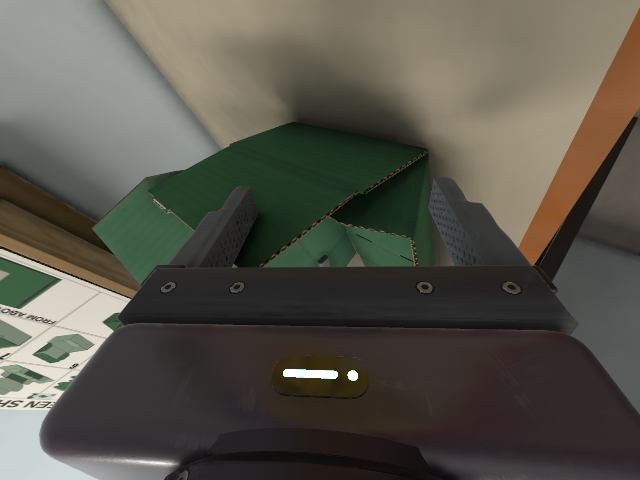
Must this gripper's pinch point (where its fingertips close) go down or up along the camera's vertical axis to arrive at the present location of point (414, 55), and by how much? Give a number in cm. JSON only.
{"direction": "up", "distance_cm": 8.7}

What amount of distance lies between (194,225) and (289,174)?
0.076 metres

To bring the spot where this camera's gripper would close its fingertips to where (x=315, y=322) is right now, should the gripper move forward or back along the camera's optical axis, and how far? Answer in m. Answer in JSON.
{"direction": "back", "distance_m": 0.096}

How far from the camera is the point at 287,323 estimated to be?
0.217 feet

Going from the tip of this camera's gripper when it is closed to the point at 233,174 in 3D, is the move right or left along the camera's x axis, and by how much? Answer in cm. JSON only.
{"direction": "left", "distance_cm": 8.2}

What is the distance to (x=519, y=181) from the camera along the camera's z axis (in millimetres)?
187

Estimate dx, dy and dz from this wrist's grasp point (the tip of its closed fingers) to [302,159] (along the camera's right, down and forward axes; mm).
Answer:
(-26, -40, 58)

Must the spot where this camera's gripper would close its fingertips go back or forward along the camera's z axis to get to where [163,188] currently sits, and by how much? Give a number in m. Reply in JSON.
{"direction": "forward", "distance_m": 0.062}

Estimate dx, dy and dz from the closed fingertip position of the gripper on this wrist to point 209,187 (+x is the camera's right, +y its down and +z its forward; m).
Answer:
(-0.098, -0.015, 0.049)

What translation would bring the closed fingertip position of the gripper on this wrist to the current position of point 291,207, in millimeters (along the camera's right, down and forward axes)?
(-30, 5, 10)

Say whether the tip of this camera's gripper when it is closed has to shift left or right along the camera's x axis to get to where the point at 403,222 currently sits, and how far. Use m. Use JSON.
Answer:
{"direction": "right", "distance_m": 0.047}

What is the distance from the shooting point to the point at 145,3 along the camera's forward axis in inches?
12.69

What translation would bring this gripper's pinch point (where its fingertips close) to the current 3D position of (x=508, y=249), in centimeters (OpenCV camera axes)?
(5.6, 2.9, -6.5)

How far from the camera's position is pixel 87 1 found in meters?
0.383

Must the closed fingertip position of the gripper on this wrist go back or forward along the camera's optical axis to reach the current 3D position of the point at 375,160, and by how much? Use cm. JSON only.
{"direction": "forward", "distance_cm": 4.4}

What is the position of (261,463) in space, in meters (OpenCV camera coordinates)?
(-0.008, 0.030, 0.037)

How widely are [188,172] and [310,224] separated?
0.477ft

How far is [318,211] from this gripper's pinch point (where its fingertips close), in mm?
15

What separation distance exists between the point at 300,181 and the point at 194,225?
0.253 feet

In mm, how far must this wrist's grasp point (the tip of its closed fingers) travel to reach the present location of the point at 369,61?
105
